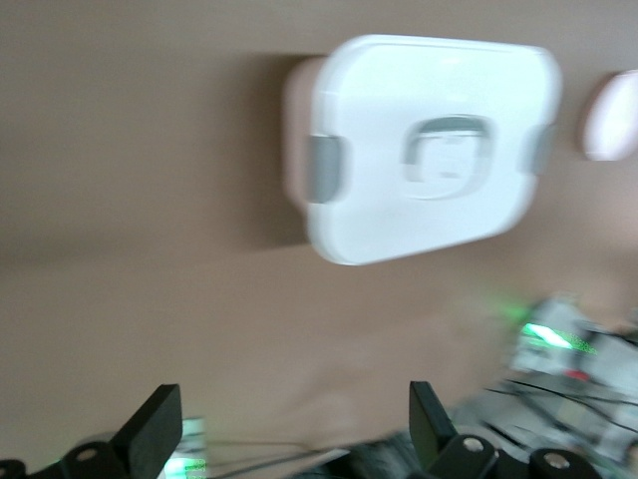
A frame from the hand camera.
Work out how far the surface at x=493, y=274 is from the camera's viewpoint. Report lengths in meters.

approx. 0.856 m

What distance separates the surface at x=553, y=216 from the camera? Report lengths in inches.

approx. 34.4 in

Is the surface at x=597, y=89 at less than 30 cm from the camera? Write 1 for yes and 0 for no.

0

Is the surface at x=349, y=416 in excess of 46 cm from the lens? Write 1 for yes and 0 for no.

1

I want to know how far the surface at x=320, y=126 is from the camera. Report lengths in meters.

approx. 0.362 m

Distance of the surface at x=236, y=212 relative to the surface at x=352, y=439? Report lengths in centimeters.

approx. 62.1 cm

